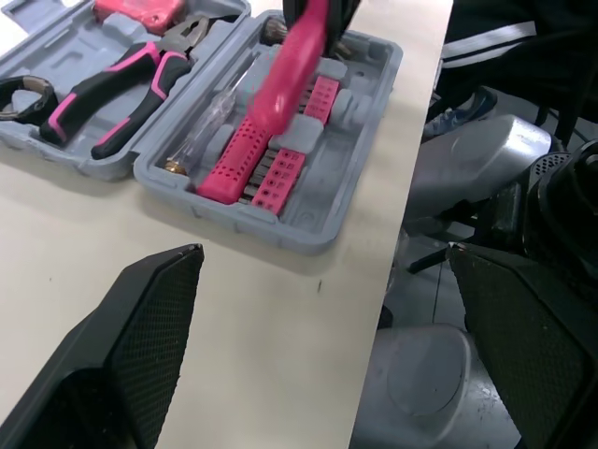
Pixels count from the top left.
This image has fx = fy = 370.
**Question:** depth check: the spot at pixel [370, 327] vs the spot at pixel [290, 163], which is farther
**Answer:** the spot at pixel [290, 163]

**Question:** depth check: the spot at pixel [479, 317] vs the spot at pixel [103, 127], which is farther
**Answer:** the spot at pixel [103, 127]

**Question:** depth check: the spot at pixel [418, 123] vs the spot at pixel [532, 349], which is farther
**Answer:** the spot at pixel [418, 123]

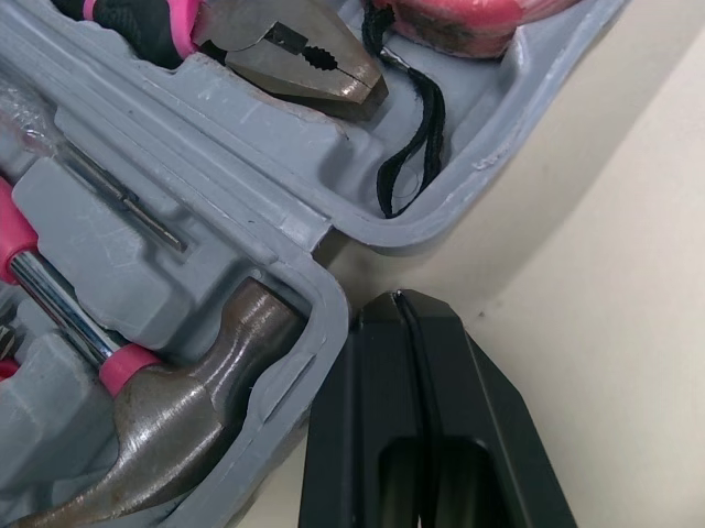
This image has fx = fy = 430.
**Question:** depth check: the spot at pixel [140, 26] vs the spot at pixel [631, 301], which is farther
**Answer:** the spot at pixel [140, 26]

**Question:** depth check: the spot at pixel [507, 426] vs the spot at pixel [49, 372], which is farther
**Answer:** the spot at pixel [49, 372]

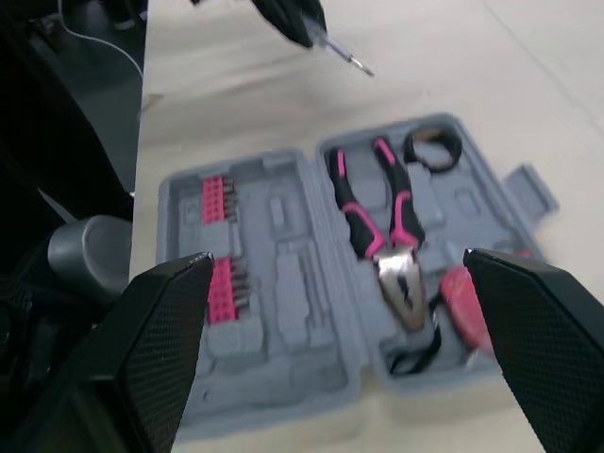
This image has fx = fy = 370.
**Question:** depth check: the spot at pixel [498, 196] vs the spot at pixel [171, 361], which is farther
**Answer:** the spot at pixel [498, 196]

**Question:** depth check: the spot at pixel [407, 127] vs the spot at pixel [217, 80], which is farther
**Answer:** the spot at pixel [217, 80]

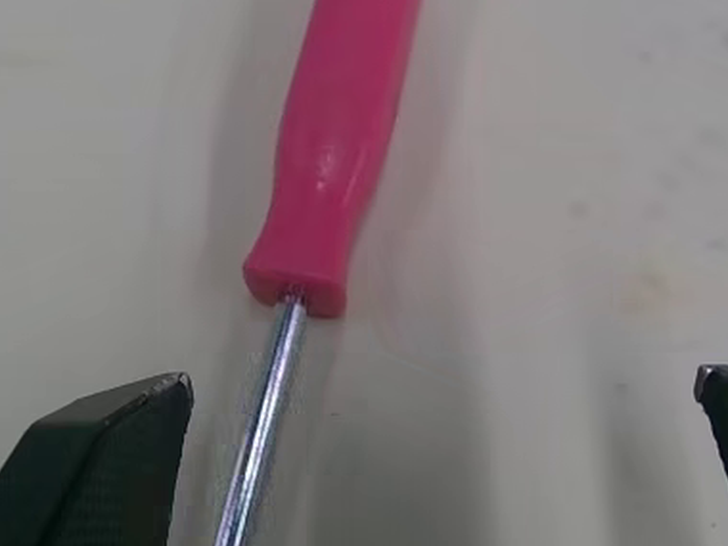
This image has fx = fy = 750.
**Question:** depth check: the spot at pixel [382, 378] vs the spot at pixel [159, 112], which is farther
**Answer:** the spot at pixel [159, 112]

